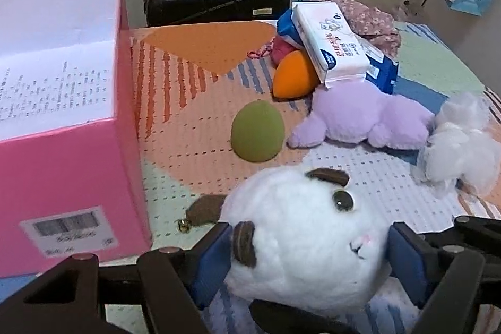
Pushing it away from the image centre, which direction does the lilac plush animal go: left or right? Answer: right
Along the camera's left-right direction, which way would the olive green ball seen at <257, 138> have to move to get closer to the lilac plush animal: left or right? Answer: right
